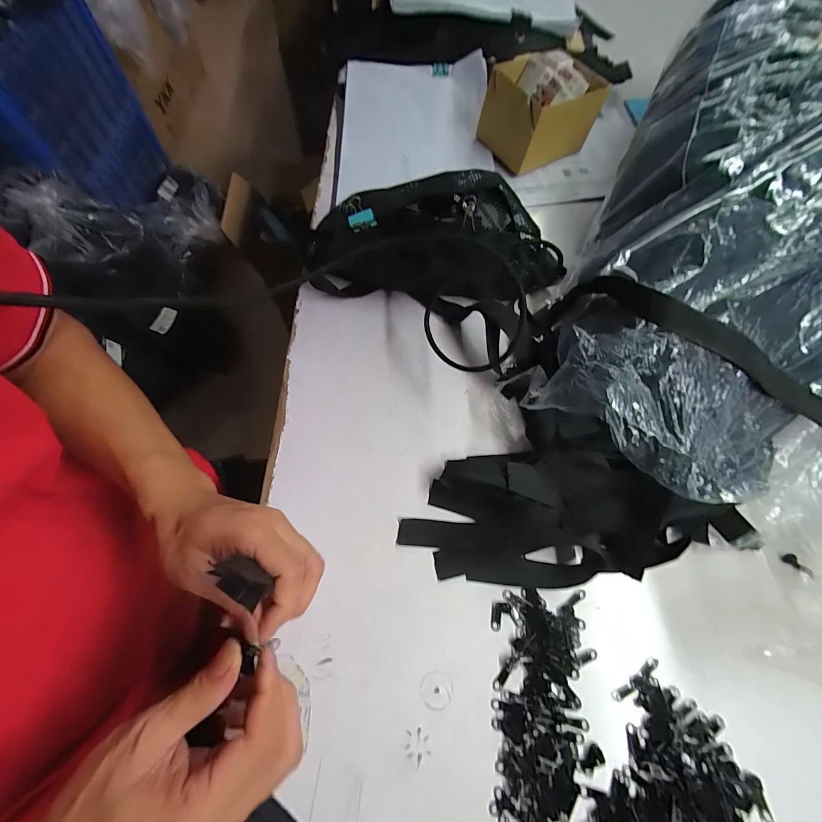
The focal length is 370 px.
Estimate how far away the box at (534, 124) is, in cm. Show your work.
Endpoints: (480, 113), (599, 113)
Physical size: about 16.5 cm
Size in pixels = 599 - 480 = 119 px
Distance from the camera = focal length * physical size / size in pixels = 370 * 16.5 / 119 = 51.3 cm
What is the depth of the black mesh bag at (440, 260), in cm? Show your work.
Endpoints: (307, 265), (562, 255)
Physical size: about 27.8 cm
Size in pixels = sqrt((562 - 307)^2 + (265 - 255)^2) = 255 px
Distance from the camera = focal length * physical size / size in pixels = 370 * 27.8 / 255 = 40.3 cm
